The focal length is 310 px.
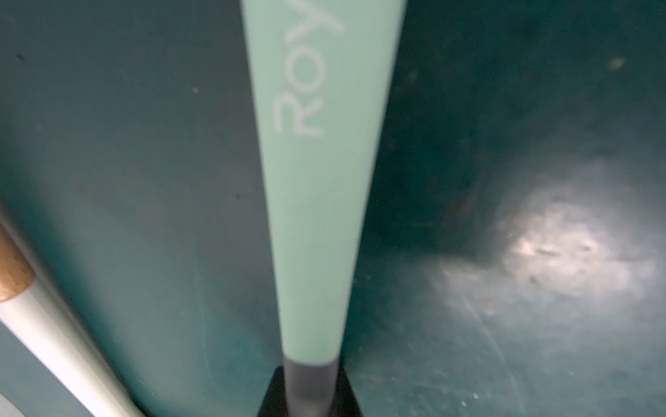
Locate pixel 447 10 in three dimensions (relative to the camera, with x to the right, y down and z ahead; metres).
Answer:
(0.014, -0.023, 0.040)

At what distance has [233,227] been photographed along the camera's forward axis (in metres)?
0.07

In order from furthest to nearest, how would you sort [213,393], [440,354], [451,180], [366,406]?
[213,393] → [366,406] → [440,354] → [451,180]

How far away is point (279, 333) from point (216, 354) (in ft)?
0.11

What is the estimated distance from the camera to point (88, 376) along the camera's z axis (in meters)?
0.12

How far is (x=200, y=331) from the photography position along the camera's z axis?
0.327 feet

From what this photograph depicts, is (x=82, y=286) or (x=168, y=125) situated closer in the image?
(x=168, y=125)

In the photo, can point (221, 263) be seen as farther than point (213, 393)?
No

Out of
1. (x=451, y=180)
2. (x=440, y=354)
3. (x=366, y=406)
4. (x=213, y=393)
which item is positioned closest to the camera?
(x=451, y=180)

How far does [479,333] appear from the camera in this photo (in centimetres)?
7.0

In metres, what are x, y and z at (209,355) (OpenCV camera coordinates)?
(-0.044, 0.049, 0.108)

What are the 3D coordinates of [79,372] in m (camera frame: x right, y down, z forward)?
(-0.105, 0.064, 0.122)

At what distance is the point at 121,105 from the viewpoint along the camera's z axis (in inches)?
2.26

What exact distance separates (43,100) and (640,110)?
101 mm

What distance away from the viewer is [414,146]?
5.0 cm

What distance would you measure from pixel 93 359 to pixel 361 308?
127 mm

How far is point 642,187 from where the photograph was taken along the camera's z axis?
0.153 ft

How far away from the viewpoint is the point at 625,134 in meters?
0.04

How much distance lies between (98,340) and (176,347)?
1.82 inches

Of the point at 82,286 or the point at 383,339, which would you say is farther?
the point at 82,286

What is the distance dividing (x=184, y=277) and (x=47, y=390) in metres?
0.23

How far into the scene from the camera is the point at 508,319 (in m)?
0.07

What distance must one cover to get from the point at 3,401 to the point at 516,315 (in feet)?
1.38
